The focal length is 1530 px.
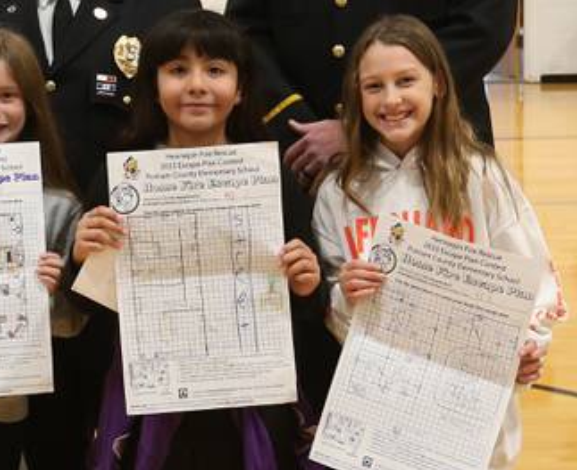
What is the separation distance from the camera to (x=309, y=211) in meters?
2.85

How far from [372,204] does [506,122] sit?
9.13m

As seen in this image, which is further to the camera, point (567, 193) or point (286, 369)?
point (567, 193)

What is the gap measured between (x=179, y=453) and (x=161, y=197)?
0.47 m

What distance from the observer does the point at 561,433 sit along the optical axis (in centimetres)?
479

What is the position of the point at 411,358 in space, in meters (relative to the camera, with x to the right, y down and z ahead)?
(0.21, 0.21, 2.69)

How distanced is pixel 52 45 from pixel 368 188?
769 mm

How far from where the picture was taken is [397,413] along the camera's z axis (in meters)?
2.67

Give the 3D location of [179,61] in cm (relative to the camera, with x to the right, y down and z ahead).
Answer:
(-20, -31, 275)

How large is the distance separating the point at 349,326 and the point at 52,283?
539mm

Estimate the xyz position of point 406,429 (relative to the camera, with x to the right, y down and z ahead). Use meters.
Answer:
(0.20, 0.33, 2.66)

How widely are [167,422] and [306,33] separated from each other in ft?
3.45

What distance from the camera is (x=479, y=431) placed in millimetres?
2632

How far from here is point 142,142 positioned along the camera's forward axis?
2.83 m

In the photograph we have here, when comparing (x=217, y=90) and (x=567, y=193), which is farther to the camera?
(x=567, y=193)

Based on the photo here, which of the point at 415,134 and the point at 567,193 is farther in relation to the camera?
the point at 567,193

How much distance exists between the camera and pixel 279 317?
272cm

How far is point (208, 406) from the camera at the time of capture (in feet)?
8.77

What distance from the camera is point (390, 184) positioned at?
2.80 metres

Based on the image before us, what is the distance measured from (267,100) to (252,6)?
0.94 ft

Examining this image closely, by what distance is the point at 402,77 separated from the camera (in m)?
2.75
